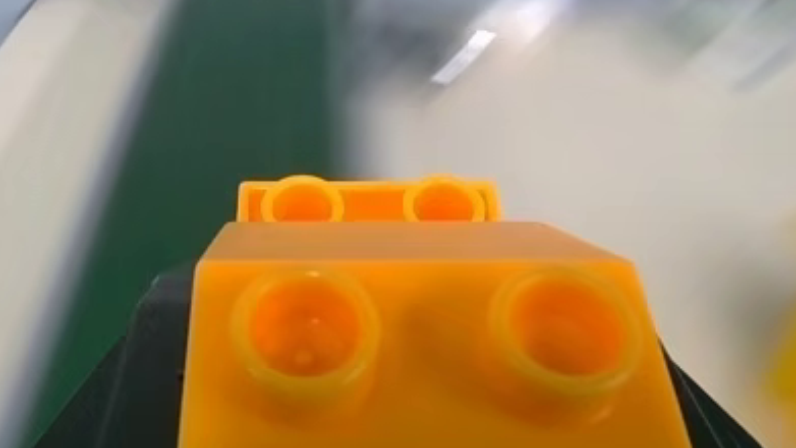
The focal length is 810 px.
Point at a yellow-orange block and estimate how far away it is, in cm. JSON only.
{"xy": [426, 400], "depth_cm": 5.9}
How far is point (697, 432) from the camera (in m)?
0.07
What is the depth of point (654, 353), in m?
0.06
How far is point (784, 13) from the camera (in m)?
0.53
